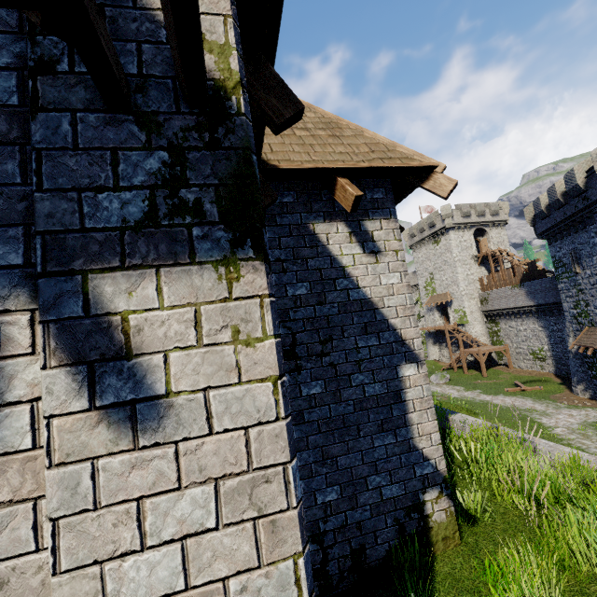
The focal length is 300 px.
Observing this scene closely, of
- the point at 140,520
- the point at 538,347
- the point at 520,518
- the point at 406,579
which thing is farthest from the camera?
the point at 538,347

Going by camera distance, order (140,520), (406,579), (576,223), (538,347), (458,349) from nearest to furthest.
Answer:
(140,520)
(406,579)
(576,223)
(538,347)
(458,349)

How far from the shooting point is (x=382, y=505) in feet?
14.4

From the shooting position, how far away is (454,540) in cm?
455

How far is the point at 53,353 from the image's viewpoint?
119 cm

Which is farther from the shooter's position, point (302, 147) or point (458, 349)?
point (458, 349)

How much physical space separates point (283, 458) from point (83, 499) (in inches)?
30.6

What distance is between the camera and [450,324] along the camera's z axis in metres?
47.4

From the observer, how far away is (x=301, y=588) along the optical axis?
1255 mm

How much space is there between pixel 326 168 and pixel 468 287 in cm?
4496

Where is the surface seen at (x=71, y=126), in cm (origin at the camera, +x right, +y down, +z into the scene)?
(-101, -76, 132)

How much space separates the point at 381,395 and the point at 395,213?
121 inches

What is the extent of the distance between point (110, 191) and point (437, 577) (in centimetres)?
578

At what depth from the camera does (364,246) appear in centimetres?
493

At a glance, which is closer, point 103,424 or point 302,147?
point 103,424

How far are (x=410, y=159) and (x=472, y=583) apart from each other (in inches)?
243

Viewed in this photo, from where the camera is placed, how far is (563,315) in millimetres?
29266

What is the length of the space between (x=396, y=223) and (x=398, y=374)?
99.8 inches

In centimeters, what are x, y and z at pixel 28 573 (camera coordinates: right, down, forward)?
(-101, 102, 111)

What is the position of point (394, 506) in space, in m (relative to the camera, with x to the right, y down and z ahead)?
(1.42, 3.09, 4.43)

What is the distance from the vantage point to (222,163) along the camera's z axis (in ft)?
4.73

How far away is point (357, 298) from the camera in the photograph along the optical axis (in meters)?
4.77

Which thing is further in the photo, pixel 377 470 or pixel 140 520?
pixel 377 470
